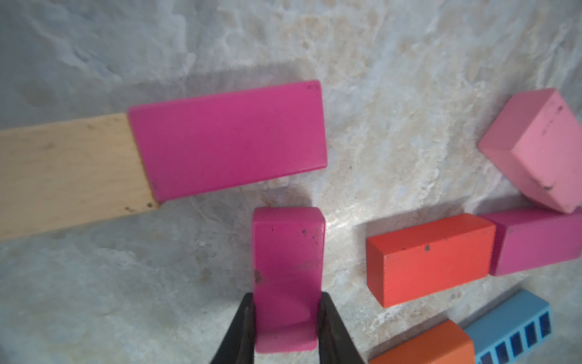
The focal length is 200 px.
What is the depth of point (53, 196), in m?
0.065
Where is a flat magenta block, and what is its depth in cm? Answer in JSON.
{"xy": [226, 138], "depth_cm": 6.7}
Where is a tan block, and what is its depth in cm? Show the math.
Pixel: (68, 170)
Endpoints: (59, 122), (79, 224)
Size in the image = sqrt((79 - 59)^2 + (224 - 122)^2) = 104 px
Actual size ≈ 3.1 cm
Depth = focal length * actual size / size in the image = 200 * 3.1 / 104 = 6.0 cm
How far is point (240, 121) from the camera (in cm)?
6.7
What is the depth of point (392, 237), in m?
0.100
